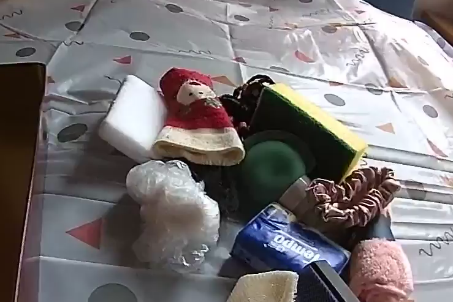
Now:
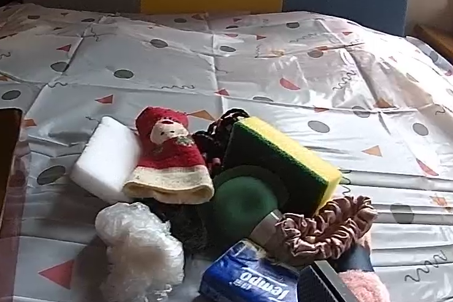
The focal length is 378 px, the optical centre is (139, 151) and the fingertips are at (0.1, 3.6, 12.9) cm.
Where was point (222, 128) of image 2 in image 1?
[248, 93]
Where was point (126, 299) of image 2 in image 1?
[161, 259]
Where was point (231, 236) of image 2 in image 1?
[260, 200]
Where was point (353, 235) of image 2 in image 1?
[378, 204]
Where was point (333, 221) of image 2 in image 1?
[360, 189]
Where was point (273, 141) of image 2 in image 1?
[301, 107]
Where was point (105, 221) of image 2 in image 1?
[137, 179]
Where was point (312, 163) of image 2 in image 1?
[341, 131]
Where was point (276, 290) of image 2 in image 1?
[308, 254]
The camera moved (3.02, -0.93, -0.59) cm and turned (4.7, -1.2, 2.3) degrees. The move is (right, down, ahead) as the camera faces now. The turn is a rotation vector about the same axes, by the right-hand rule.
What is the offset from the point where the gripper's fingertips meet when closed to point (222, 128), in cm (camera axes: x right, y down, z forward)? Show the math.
Match in image 1: (248, 93)
Lens distortion: too large to triangulate
Estimated depth ≈ 34.8 cm
Right of the camera ≈ 7.8 cm
Down from the camera ≈ -2.1 cm
From the fingertips = (right, down, depth) - fingertips = (7.8, -2.1, 34.8) - (0.1, 3.6, 12.9) = (7.7, -5.7, 21.9) cm
Is that point where the fingertips would close? no
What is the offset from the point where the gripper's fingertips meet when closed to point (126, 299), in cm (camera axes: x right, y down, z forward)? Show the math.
Match in image 1: (161, 259)
Lens distortion: small
With the camera's turn undone = (161, 259) rotated by (-4.7, 1.2, -2.3) degrees = (175, 292)
Shift in x = 175 - 126 = 49 px
Pixels from centre = 175 - 139 = 36 px
Depth = (focal length * move right - pixels from centre * move ahead) / shift = (378 * 3.02 - 36 * (-0.59)) / 49 = (1141.56 - (-21.24)) / 49 = 1162.8 / 49 = 23.7 cm
Right of the camera ≈ -0.9 cm
Down from the camera ≈ 9.9 cm
From the fingertips = (right, down, depth) - fingertips = (-0.9, 9.9, 23.7) - (0.1, 3.6, 12.9) = (-1.0, 6.3, 10.8) cm
Is that point where the fingertips would close? no
